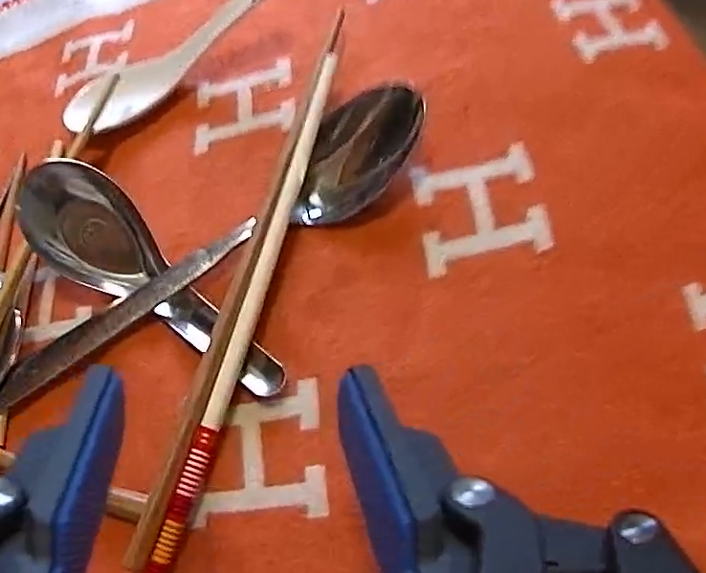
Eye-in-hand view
Need depth of point (x=650, y=168) from the camera. (in centimetres) Answer in a sentence.
Answer:
The estimated depth of point (x=650, y=168) from the camera is 20.0 centimeters.
distance from camera to point (x=448, y=169)? (in centimetres) Answer in a sentence.
Answer:
The distance between the camera and point (x=448, y=169) comes out to 21.4 centimeters.
Seen from the camera, which is farther off, point (x=57, y=557) or point (x=99, y=559)? Answer in a sentence.
Answer:
Of point (x=57, y=557) and point (x=99, y=559), the more distant from the viewpoint is point (x=99, y=559).
Report the depth value at point (x=204, y=370). (in centimetres) Answer in a sentence.
Answer:
In this image, the depth of point (x=204, y=370) is roughly 18.1 centimeters.
At what distance from the camera does point (x=558, y=327) appear? (in centimetres) Tell me briefly.
Answer:
Point (x=558, y=327) sits 18.3 centimeters from the camera.
